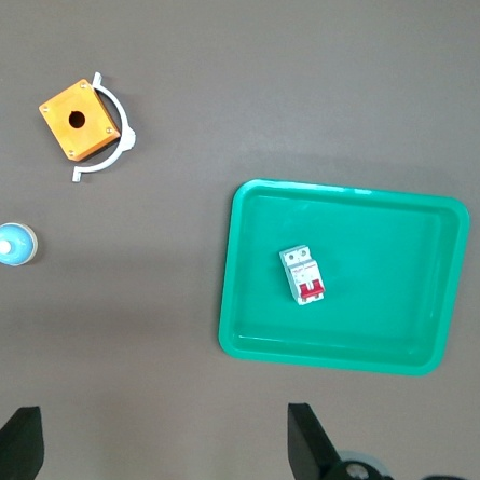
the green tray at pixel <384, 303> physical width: 330 millimetres
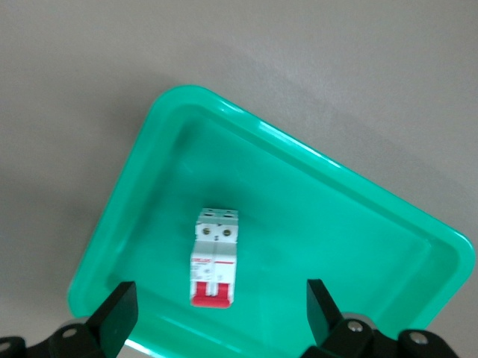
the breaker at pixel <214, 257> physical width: 36 millimetres
